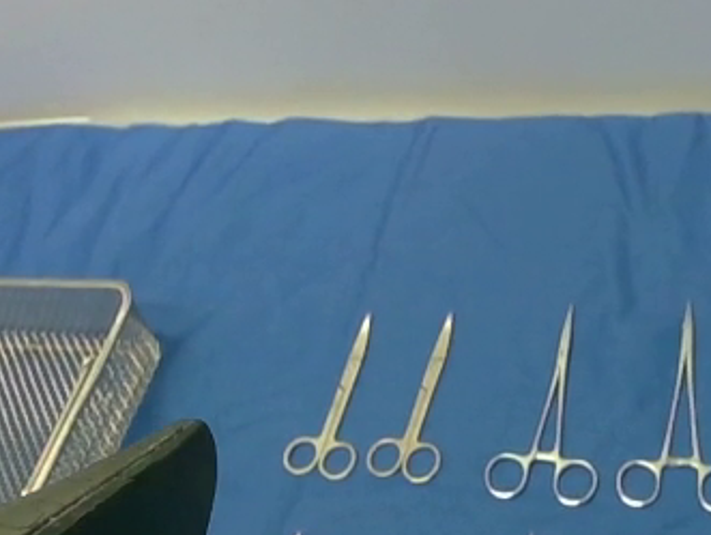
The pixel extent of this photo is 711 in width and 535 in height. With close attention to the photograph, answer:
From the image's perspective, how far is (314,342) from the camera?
0.65 metres

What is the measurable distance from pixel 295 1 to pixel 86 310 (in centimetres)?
31.4

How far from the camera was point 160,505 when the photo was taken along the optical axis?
12.8 cm

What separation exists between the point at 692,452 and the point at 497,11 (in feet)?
1.30

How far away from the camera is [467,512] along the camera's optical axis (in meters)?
0.52

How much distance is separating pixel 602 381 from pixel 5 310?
487mm

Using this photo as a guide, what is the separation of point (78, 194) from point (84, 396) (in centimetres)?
32.4

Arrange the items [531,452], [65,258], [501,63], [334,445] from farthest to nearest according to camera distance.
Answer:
[65,258] > [501,63] > [334,445] > [531,452]

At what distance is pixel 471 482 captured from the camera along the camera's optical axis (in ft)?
1.76

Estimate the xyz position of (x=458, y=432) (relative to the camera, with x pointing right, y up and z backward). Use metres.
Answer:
(0.070, -0.112, -0.563)

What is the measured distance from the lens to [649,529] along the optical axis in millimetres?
480

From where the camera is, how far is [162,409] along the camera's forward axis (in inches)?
25.87

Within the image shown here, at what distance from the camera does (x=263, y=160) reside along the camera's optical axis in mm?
812

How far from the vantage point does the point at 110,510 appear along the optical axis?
0.11 metres

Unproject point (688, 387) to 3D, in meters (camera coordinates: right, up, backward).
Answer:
(0.218, -0.079, -0.530)

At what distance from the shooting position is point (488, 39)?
72.7 centimetres

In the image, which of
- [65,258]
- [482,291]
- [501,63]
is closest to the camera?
[482,291]

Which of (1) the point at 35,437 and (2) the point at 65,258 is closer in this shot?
(1) the point at 35,437

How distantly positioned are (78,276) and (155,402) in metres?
0.18

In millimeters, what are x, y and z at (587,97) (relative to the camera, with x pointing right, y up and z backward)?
(206, 151, -742)

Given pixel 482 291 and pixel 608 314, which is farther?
pixel 482 291

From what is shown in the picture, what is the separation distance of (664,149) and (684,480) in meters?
0.30

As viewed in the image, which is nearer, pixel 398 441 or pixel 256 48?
pixel 398 441
